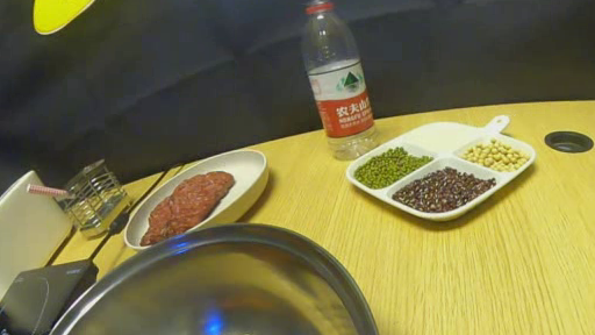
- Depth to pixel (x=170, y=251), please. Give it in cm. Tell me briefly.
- The depth of pixel (x=170, y=251) is 25.3 centimetres.
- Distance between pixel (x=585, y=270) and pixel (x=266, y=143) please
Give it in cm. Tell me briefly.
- The 3D distance between pixel (x=585, y=270) and pixel (x=266, y=143) comes to 51.8 centimetres.
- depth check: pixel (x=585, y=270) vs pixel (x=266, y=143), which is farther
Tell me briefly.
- Of pixel (x=585, y=270) and pixel (x=266, y=143), the camera is farther from pixel (x=266, y=143).
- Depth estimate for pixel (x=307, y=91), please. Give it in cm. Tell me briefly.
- From where the picture was taken, pixel (x=307, y=91) is about 56.6 centimetres away.
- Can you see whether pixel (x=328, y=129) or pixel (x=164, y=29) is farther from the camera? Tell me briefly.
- Comparing how far pixel (x=328, y=129) and pixel (x=164, y=29) are from the camera, the farther is pixel (x=164, y=29).
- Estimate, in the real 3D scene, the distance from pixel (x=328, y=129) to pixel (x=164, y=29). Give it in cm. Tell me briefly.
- Pixel (x=328, y=129) and pixel (x=164, y=29) are 37.9 centimetres apart.
